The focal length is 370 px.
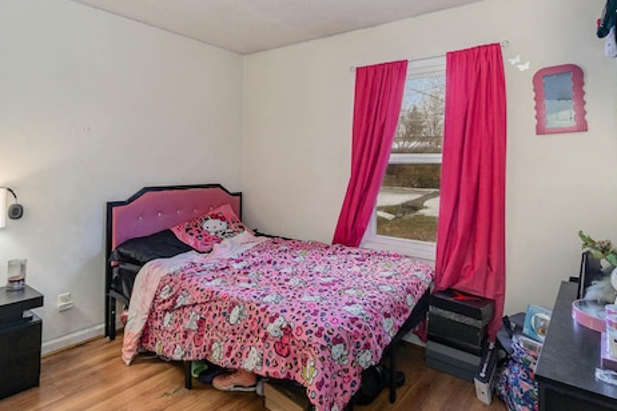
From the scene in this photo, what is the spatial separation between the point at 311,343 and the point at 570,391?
0.92 meters

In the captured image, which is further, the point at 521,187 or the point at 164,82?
the point at 164,82

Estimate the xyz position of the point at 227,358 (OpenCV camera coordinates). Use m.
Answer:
(-0.43, 0.79, 1.97)

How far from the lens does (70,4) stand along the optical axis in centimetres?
251

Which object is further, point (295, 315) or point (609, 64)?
point (609, 64)

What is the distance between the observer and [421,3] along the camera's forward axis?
2.57 metres

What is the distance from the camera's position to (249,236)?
3265 mm

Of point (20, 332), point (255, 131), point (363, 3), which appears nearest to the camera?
point (20, 332)

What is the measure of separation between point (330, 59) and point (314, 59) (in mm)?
178

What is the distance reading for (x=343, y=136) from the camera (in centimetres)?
325

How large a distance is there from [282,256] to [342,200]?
0.81 meters

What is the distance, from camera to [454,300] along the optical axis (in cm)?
246

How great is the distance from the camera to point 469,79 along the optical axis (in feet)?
8.42

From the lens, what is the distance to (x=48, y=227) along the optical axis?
2.56 metres

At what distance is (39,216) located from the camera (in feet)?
8.22

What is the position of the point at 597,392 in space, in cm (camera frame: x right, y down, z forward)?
(77, 50, 106)

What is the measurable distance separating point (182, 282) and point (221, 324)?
0.44 metres

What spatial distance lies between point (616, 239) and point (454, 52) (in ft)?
5.05

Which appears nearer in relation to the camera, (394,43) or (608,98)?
(608,98)

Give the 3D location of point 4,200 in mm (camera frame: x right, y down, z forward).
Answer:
(-1831, -31, 2159)

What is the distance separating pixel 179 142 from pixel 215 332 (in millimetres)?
1932

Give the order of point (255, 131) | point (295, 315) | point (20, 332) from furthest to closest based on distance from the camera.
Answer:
1. point (255, 131)
2. point (20, 332)
3. point (295, 315)

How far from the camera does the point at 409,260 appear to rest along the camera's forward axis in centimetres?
275
